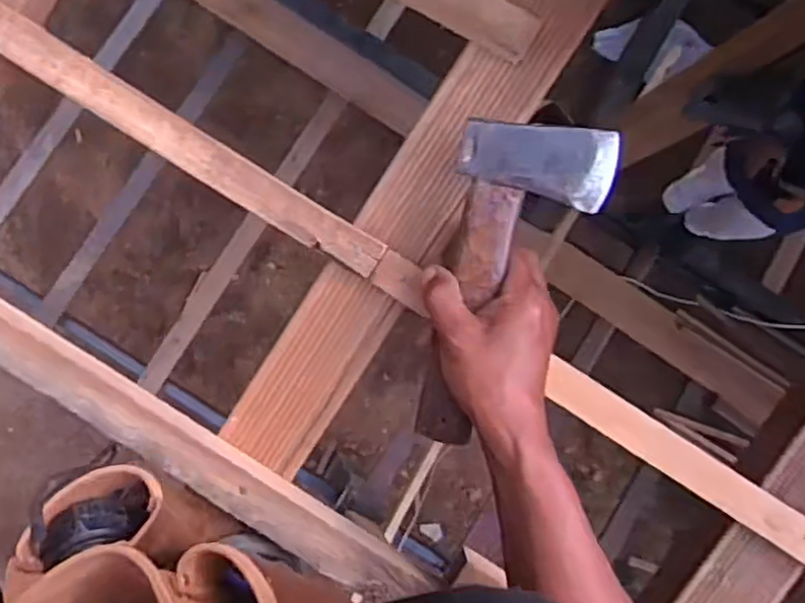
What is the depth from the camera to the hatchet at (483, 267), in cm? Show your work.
Opposite edges: (518, 123), (465, 443)
Physical size across the view ≈ 22.0 cm
Apparent size = √((518 - 465)² + (443 - 123)²) = 324 px
Focal length ≈ 710 px
Depth = focal length · physical size / apparent size = 710 · 22.0 / 324 = 48.2 cm
